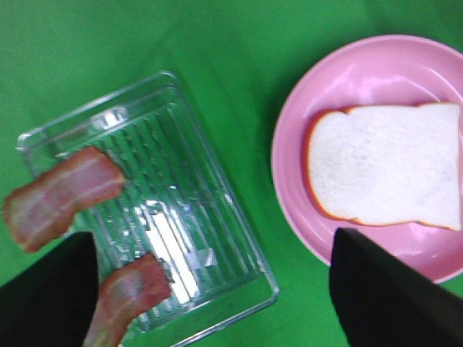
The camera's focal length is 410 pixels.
- If you had to move the bacon strip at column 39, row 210 by hand to line it up with the gripper, which sideways direction in the image would you move it?
Options: left | right
- right
- Relative to the plate at column 391, row 68, tell me if the bacon strip is right or left in the image.
Options: right | left
- left
- On screen, must the plate at column 391, row 68 move down or up to reach the bacon strip?
Options: down | up
- down
